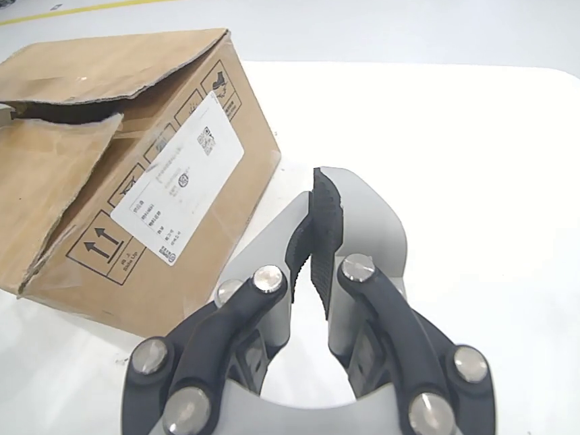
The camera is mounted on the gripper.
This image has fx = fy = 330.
**Length of the white label seen at [171, 197] (longest side), in centimeters? Return JSON.**
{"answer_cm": 12.3}

**Find the distance between the white label seen at [171, 197] and the camera. I need it in centimeters. Return JSON.**
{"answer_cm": 24.5}

